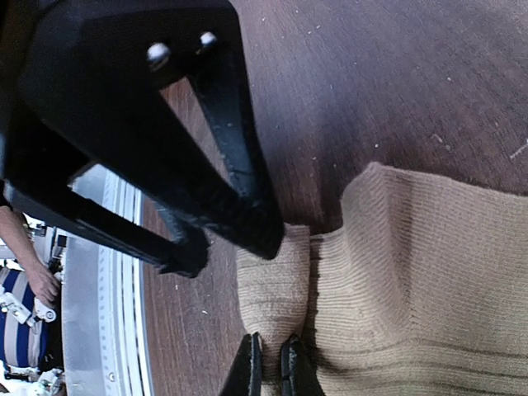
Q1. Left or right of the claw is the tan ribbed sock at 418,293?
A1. right

